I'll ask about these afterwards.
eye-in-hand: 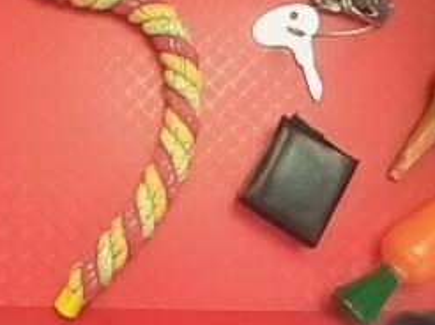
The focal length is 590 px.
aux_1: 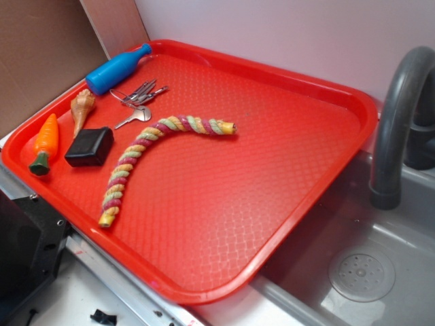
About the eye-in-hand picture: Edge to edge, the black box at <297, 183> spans 4.1 centimetres.
